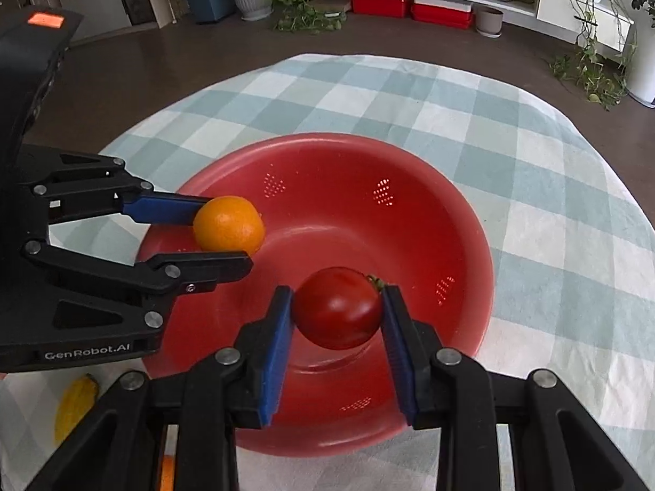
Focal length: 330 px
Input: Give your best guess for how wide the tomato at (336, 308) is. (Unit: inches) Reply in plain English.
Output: The width of the tomato at (336, 308) is 1.2 inches.
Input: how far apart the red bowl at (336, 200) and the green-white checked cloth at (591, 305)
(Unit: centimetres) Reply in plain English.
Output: From the red bowl at (336, 200) to the green-white checked cloth at (591, 305) it is 20.9 centimetres.
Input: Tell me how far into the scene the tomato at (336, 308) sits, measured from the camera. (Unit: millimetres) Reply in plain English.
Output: Looking through the camera, the tomato at (336, 308) is about 104 millimetres away.
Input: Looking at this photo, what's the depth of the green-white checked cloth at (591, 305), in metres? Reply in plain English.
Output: The depth of the green-white checked cloth at (591, 305) is 0.178 metres.
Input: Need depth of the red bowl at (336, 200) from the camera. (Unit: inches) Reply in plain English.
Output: The red bowl at (336, 200) has a depth from the camera of 9.2 inches.
